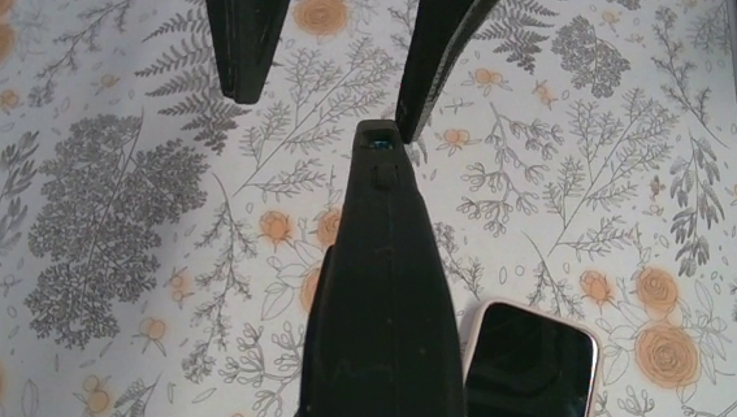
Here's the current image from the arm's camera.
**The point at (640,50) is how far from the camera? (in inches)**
It's about 16.9 inches away.

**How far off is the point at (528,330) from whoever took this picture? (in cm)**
I'd say 32.5 centimetres.

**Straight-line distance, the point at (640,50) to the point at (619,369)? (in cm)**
24.6 centimetres or so.

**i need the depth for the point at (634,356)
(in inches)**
It's 13.1 inches away.

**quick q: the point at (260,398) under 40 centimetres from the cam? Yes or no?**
yes

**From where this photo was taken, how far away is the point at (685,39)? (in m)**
0.436 metres or so.

